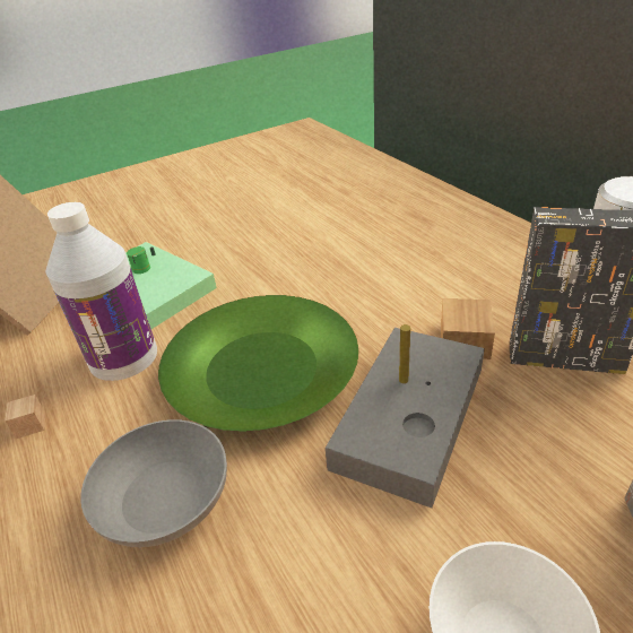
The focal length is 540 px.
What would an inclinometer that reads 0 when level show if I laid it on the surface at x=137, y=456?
41°.
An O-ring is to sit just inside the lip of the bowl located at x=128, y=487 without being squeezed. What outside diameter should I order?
10.4cm.
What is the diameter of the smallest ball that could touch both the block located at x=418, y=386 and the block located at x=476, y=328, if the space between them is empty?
0.6cm.
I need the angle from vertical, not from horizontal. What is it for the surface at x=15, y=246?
36°.
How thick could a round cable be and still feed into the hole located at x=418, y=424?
2.5cm.
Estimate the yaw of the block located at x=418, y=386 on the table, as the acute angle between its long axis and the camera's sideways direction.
64°.
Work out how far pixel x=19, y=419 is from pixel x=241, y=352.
20.5cm.
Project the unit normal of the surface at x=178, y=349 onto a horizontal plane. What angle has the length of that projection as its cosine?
62°.
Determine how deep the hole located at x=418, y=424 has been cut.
0.6cm.
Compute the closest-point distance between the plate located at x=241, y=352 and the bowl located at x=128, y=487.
0.5cm.
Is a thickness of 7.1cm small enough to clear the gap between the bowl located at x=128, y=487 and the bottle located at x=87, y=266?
Yes.
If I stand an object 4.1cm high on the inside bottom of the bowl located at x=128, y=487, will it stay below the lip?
No.
